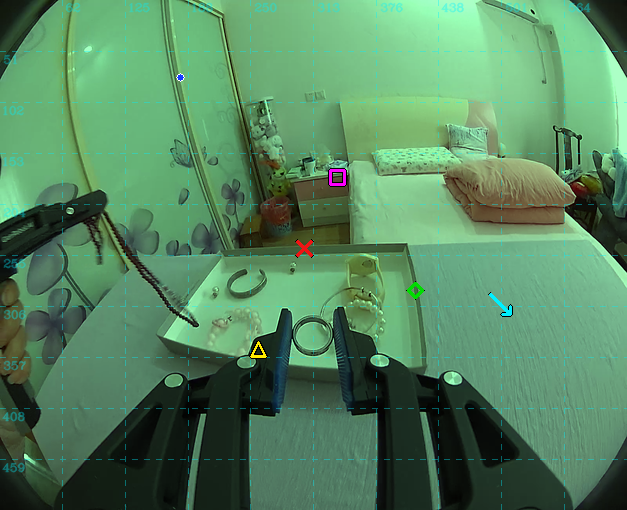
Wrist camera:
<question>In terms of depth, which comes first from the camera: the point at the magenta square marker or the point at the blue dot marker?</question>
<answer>The point at the blue dot marker</answer>
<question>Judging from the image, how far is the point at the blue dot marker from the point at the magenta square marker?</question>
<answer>1393 mm</answer>
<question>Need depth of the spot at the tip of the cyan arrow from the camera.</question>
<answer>229 mm</answer>
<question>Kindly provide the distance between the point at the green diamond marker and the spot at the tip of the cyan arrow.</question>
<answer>142 mm</answer>
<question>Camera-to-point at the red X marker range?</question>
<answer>387 mm</answer>
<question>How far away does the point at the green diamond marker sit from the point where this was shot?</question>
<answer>268 mm</answer>
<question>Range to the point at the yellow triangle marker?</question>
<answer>87 mm</answer>
